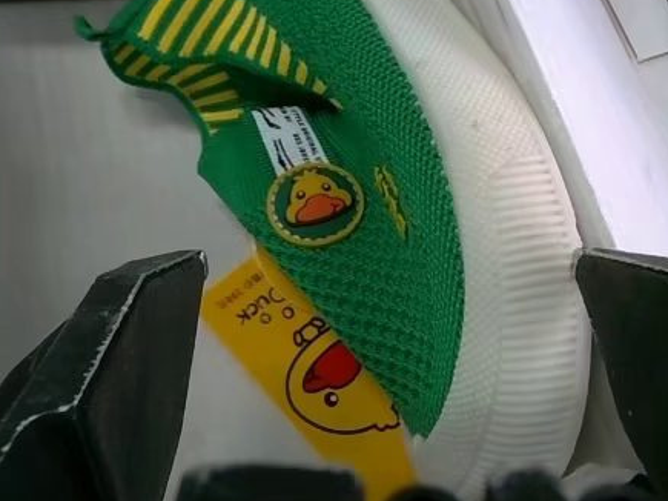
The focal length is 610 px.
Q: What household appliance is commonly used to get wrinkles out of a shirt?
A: An iron
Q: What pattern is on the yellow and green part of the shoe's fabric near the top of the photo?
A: Stripes
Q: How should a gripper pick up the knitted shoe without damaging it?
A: Grip it gently by the firm sole rather than pulling on the soft knit fabric.
Q: what is distance of point [473, 449] to the camera
Give it in millimetres.
A: 109 mm
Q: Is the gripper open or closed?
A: Open
Q: Compute the depth of the yellow duck tag at pixel [315, 377] in camera coordinates. Give it in millimetres.
A: 144 mm
Q: Answer this for the image: point [28, 43] closer to the camera than point [489, 337]? Write 1 for yes and 0 for no.
A: 0
